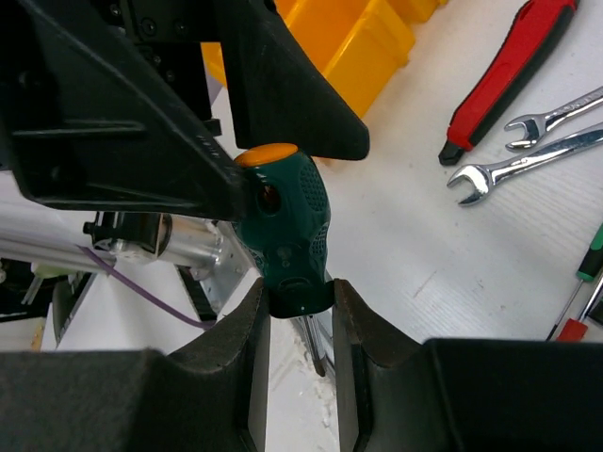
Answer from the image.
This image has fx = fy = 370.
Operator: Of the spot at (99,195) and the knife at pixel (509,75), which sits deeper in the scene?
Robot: knife at pixel (509,75)
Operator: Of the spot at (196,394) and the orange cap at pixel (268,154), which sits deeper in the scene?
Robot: orange cap at pixel (268,154)
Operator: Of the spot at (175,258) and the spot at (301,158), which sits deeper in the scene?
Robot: spot at (175,258)
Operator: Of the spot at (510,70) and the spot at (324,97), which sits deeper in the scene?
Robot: spot at (510,70)
